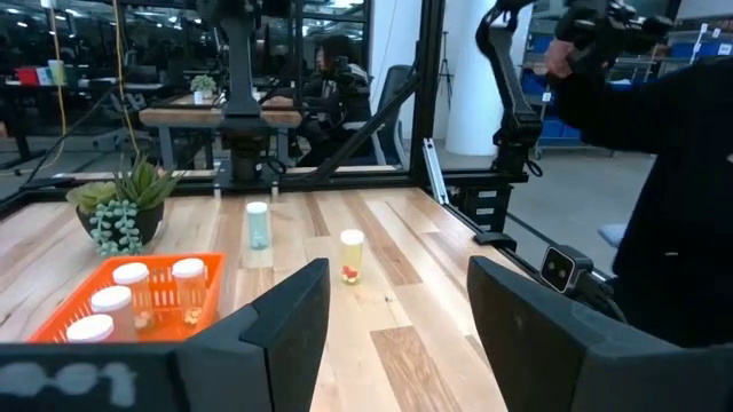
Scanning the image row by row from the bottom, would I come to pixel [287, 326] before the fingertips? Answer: yes
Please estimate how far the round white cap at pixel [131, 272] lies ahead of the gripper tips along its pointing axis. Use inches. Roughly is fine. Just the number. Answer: 8
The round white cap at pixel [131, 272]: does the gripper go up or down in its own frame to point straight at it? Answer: down
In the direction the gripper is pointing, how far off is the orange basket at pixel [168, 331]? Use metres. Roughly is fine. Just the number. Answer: 0.19
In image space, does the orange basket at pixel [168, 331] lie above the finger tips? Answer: no
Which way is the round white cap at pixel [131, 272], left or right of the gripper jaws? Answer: left
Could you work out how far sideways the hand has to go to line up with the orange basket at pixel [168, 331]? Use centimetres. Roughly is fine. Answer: left 20
